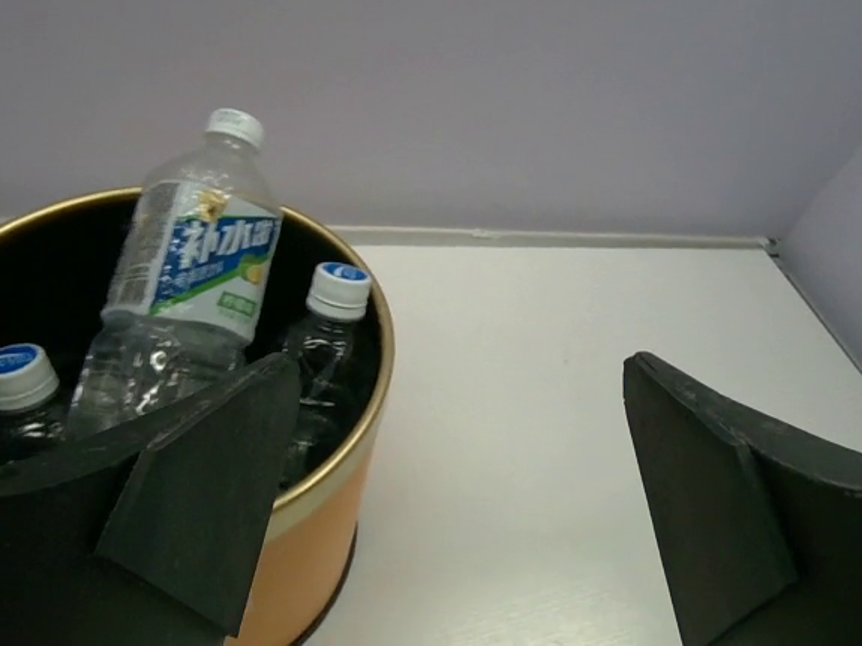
How far is the blue-capped bottle at pixel x=332, y=352 from the end effector fingertips?
18.5 cm.
Relative to the hand, does the bin at pixel x=57, y=249 fall on the left or right?
Left.
how far do the fingers have to go forward to get to the bin at pixel x=57, y=249
14.6 cm.
left or right of the gripper, the blue-white cap at pixel x=27, y=376?
Left.
